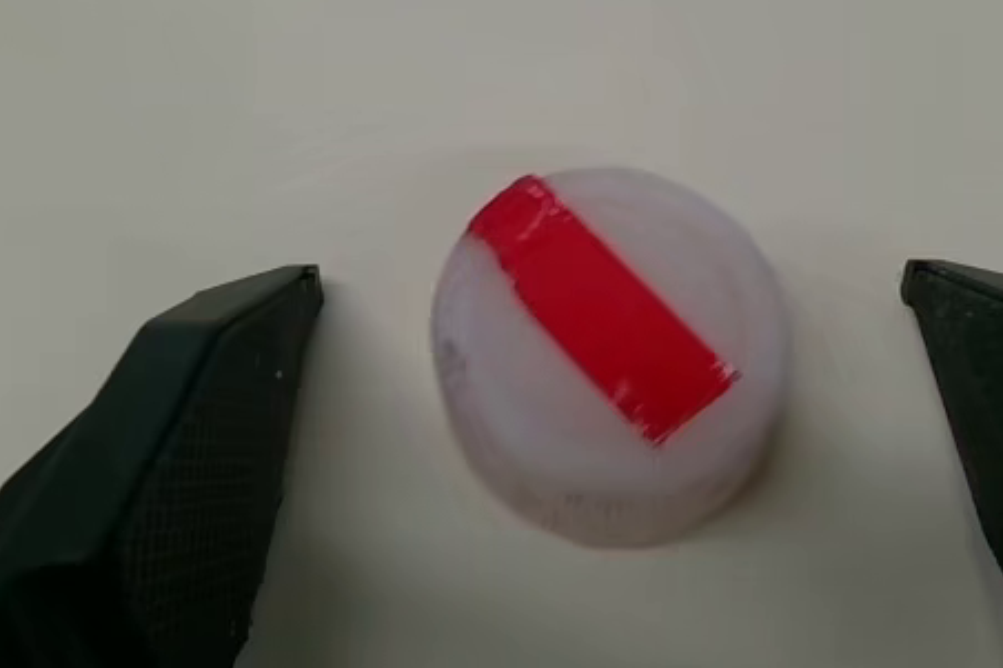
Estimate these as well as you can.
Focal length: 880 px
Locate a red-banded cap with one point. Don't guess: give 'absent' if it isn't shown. [609, 351]
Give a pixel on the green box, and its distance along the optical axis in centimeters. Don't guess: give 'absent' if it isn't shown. absent
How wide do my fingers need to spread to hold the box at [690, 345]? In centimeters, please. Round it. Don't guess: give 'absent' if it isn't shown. absent
